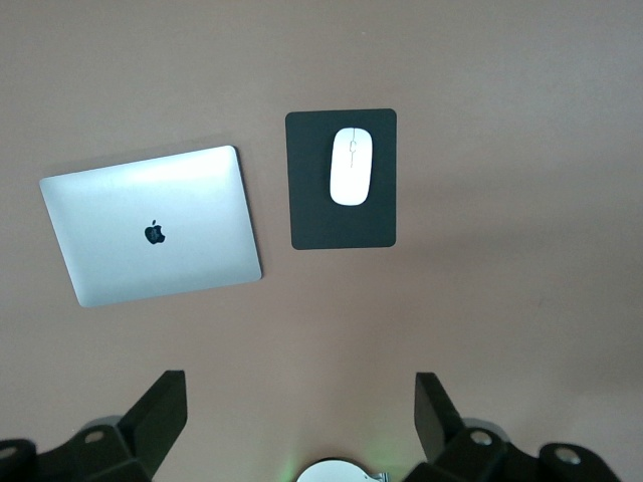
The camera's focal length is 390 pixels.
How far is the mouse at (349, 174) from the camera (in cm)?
56.5
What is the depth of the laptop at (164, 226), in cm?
62.5
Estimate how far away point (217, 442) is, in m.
0.70
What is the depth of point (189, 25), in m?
0.55
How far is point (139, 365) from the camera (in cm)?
66.3
